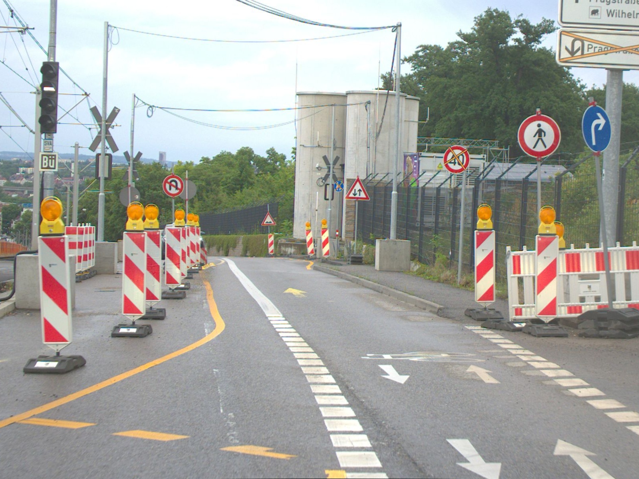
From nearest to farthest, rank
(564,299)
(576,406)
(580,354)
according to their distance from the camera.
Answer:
(576,406), (580,354), (564,299)

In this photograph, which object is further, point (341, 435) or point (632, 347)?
point (632, 347)

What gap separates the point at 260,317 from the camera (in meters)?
19.7

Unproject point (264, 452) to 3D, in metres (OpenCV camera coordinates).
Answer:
(-0.35, 1.34, 8.70)

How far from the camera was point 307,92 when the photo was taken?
76805 millimetres

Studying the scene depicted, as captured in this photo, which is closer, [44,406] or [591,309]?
[44,406]

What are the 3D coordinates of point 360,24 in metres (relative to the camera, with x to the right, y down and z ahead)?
(1.00, -5.27, 33.75)

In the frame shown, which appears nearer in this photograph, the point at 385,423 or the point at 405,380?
the point at 385,423

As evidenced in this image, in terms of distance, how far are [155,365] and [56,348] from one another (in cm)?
193

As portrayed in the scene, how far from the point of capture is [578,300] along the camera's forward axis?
18.6 m

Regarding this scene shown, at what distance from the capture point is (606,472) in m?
8.17

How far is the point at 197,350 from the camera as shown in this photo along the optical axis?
14.9m

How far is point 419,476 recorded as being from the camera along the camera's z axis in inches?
317

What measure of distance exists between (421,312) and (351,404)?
387 inches

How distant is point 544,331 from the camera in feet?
57.8

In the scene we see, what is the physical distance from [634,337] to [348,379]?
5388 mm

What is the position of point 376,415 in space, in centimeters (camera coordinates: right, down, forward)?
(43, 132, 1035)

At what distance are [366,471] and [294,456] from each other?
0.64 meters

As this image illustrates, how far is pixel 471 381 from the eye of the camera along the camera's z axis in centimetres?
1238

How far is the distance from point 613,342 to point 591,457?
7.95 meters

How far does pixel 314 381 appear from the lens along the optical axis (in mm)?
12254

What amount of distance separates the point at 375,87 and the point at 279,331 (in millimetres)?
56102

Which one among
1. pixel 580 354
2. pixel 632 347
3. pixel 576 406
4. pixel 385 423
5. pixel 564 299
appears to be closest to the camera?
pixel 385 423
